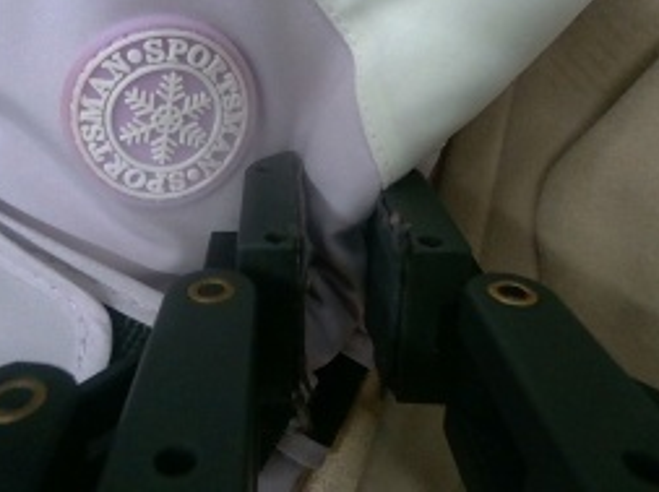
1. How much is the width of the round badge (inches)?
1.1
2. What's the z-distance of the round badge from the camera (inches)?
3.4
